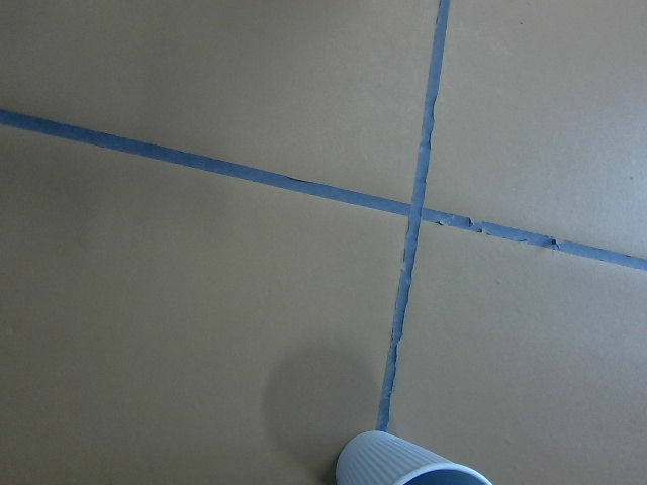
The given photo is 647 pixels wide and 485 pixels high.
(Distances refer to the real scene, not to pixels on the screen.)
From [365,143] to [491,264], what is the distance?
0.14 metres

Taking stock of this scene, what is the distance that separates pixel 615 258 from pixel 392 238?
20.8 centimetres

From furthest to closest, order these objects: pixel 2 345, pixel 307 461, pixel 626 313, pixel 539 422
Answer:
pixel 626 313, pixel 539 422, pixel 307 461, pixel 2 345

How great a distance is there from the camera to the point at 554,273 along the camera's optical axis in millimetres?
397

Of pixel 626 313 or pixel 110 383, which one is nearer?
pixel 110 383

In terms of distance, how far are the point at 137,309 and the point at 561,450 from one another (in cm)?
35.1

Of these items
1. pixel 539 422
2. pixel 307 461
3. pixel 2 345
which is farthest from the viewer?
pixel 539 422

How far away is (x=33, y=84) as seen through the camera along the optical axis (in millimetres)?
318

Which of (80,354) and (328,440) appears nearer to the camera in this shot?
(80,354)

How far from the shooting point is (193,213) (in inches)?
13.18

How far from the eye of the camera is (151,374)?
31.9cm

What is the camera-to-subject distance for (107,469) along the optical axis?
1.011 feet

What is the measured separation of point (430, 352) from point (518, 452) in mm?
110

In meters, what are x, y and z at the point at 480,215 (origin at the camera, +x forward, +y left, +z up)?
(0.386, -0.128, 0.024)

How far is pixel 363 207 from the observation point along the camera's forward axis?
36.3 cm

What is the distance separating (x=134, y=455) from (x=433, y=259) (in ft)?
0.84

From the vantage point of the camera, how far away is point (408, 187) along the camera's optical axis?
0.37 m

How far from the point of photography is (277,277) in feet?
1.13

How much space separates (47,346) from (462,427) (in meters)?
0.30

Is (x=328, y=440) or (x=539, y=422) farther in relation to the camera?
(x=539, y=422)

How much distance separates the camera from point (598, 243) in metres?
0.41

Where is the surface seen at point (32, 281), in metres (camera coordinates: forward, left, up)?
(0.308, 0.191, -0.024)

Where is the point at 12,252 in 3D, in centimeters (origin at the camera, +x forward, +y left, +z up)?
(30.7, 20.4, -0.4)
